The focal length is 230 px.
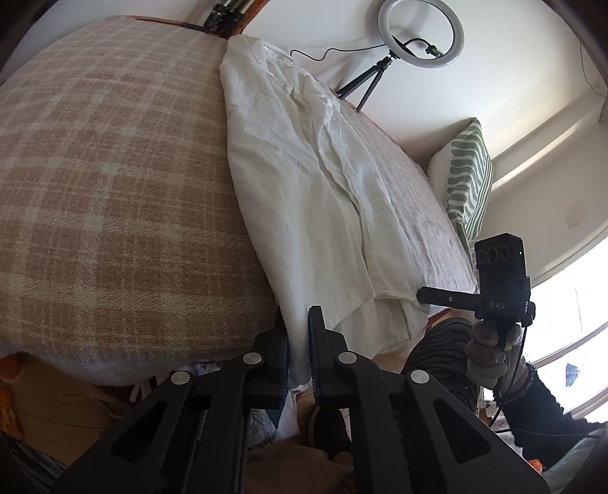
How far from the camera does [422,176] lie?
77.2cm

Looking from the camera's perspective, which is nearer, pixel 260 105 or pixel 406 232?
pixel 260 105

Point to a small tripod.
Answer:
(420,34)

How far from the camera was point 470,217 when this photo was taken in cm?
92.1

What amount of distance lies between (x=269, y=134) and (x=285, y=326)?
154 mm

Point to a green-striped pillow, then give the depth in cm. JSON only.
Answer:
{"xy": [469, 178], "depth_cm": 72.5}

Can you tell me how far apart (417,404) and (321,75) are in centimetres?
71.3

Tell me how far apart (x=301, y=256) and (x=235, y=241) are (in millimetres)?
42

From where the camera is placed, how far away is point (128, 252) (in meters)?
0.09

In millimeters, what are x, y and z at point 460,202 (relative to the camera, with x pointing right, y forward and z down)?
(646, 752, -197)

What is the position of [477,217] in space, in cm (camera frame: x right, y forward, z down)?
(95.4, 97.0, -18.0)

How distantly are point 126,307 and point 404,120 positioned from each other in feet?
3.05

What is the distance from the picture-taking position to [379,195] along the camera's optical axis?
26.6 cm

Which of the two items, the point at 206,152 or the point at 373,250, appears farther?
the point at 373,250

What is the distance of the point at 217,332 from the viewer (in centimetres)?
10.6

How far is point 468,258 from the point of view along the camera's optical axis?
0.71m

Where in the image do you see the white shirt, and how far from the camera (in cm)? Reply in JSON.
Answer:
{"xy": [304, 182], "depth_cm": 17.7}

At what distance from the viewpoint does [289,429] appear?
0.40m

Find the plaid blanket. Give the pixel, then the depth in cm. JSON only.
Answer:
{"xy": [113, 189], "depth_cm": 9.7}

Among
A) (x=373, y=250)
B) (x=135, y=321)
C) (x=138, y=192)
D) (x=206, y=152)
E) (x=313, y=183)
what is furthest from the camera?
(x=373, y=250)

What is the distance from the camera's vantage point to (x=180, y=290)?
104mm
